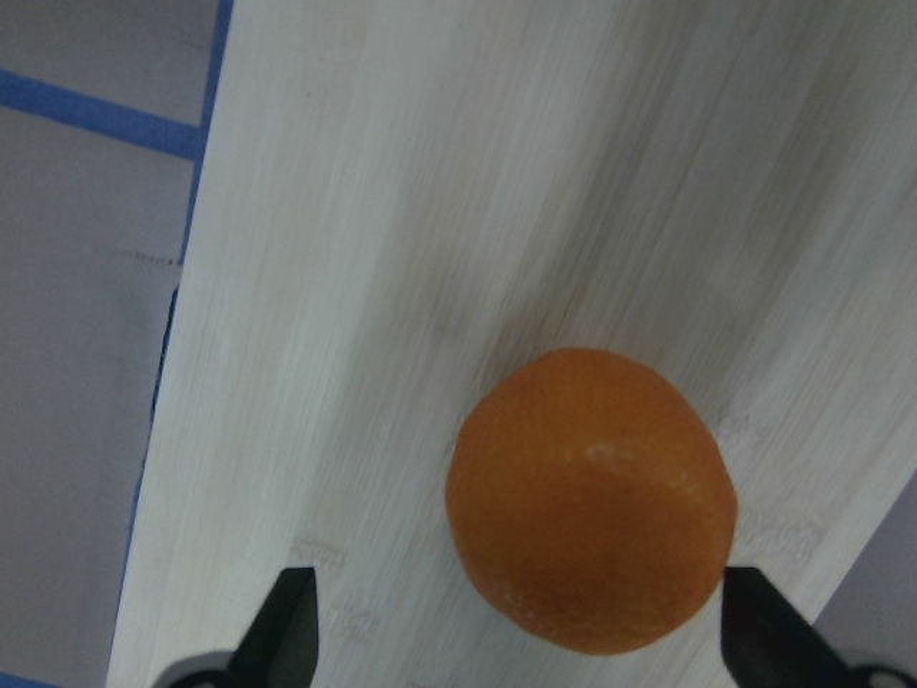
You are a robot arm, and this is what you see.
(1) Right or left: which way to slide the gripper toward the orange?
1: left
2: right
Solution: 2
